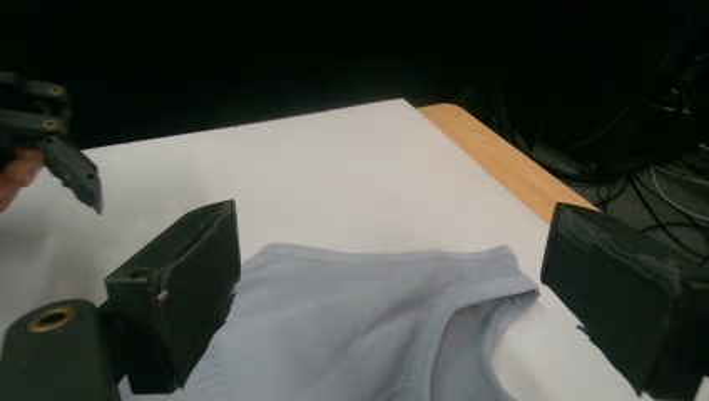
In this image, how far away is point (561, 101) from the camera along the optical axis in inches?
54.11

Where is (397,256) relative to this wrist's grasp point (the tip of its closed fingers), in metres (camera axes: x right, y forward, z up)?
(0.023, 0.158, -0.035)

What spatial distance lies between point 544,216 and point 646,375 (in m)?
0.365

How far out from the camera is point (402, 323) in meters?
0.230

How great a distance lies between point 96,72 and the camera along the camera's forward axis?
459mm

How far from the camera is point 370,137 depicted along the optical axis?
18.53 inches

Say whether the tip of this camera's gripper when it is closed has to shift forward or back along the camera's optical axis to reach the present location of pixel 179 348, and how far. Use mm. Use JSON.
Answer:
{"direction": "back", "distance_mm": 46}

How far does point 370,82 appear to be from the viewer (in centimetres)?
65.7

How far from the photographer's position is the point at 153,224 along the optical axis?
0.336m

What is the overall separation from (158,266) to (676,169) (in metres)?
2.139

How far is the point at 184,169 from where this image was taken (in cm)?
40.3

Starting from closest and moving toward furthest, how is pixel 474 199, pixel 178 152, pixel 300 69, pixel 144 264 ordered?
pixel 144 264 < pixel 474 199 < pixel 178 152 < pixel 300 69

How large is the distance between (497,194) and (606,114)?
1213 millimetres

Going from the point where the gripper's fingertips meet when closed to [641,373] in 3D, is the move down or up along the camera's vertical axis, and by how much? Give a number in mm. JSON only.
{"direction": "down", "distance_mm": 25}

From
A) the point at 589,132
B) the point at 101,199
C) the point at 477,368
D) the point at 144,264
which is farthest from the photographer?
the point at 589,132

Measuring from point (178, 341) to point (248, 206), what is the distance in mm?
306

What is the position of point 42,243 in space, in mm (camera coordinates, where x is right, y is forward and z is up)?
(-269, 312, -37)

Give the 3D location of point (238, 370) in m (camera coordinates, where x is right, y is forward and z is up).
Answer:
(-0.066, 0.206, -0.097)

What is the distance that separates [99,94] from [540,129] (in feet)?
4.876

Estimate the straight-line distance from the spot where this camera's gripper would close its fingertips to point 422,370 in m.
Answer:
0.144

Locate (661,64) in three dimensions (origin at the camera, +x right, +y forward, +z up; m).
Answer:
(0.940, 1.104, 0.416)

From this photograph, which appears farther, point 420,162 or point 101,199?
point 420,162

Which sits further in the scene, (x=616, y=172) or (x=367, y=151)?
(x=616, y=172)

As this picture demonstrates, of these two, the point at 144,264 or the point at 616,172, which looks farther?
the point at 616,172

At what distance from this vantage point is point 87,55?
447mm

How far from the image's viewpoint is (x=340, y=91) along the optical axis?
63.7cm

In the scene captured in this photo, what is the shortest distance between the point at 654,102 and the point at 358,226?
1.415 meters
